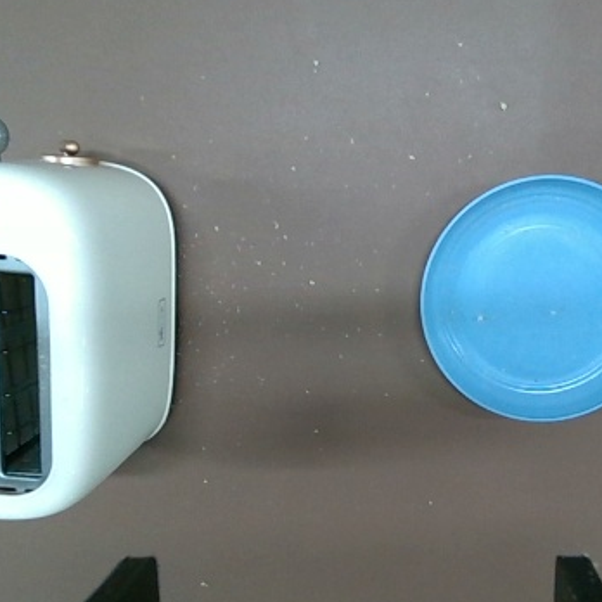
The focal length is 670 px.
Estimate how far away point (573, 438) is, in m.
0.579
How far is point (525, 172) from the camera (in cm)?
53.4
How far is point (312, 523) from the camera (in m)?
0.594
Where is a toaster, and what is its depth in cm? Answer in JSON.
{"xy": [59, 248], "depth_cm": 38.5}
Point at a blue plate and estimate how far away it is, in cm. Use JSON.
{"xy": [547, 282], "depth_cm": 54.4}
